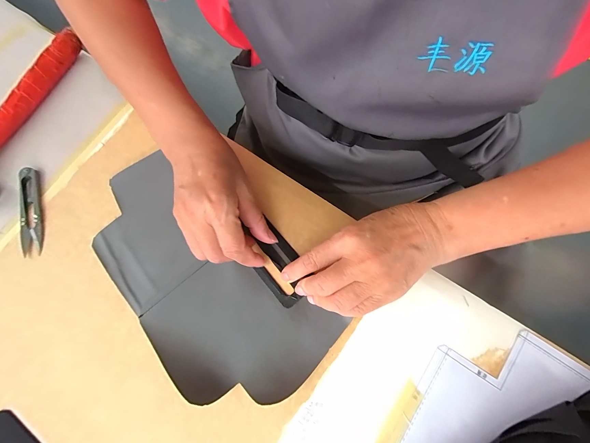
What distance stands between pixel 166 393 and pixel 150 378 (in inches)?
0.85

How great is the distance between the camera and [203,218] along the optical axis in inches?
8.91

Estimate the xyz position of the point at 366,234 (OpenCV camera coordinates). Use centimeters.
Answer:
(6.1, 1.1, 22.6)

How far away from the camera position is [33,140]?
33.7 centimetres

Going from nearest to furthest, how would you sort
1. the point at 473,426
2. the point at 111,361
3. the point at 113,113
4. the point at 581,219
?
the point at 581,219 → the point at 473,426 → the point at 111,361 → the point at 113,113

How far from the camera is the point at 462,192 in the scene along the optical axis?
0.235 meters

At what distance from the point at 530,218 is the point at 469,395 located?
16.8 centimetres

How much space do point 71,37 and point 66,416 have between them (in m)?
0.435

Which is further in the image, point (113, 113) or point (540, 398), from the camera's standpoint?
point (113, 113)

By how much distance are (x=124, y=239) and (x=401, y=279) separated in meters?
0.288

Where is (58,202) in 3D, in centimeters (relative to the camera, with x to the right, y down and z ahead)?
(-27.1, -2.1, 30.8)

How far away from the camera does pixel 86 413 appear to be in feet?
0.843

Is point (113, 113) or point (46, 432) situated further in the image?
point (113, 113)

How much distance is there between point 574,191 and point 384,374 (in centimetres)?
21.0

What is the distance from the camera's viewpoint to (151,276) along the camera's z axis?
0.284 metres

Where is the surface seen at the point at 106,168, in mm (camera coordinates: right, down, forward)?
(-222, -62, 317)

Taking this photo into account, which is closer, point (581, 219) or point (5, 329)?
point (581, 219)

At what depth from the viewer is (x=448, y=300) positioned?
0.268m

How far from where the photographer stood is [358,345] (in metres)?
0.261

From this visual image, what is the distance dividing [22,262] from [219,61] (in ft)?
4.426

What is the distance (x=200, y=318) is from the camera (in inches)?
10.79

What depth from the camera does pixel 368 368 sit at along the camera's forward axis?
0.838 feet

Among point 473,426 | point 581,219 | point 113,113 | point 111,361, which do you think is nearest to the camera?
point 581,219
